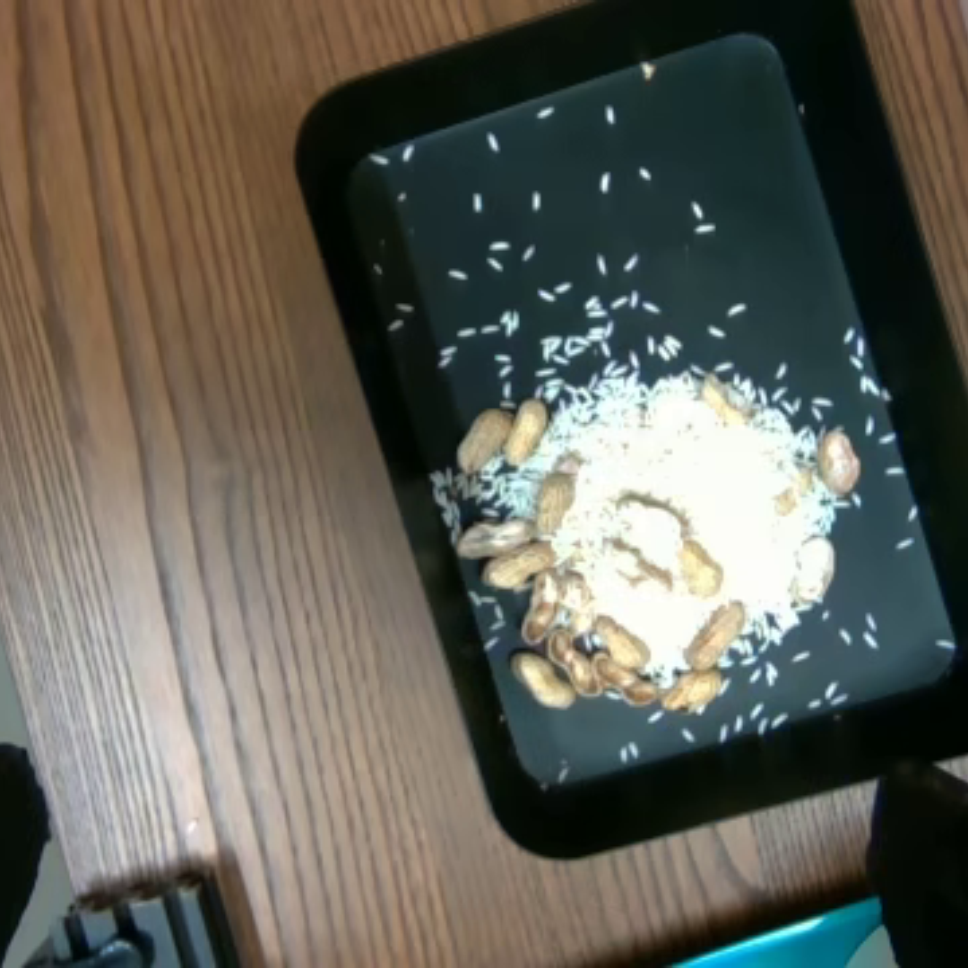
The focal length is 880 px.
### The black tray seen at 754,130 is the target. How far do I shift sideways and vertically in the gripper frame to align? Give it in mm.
107 mm right, 49 mm up

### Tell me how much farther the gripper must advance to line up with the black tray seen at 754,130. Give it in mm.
270 mm

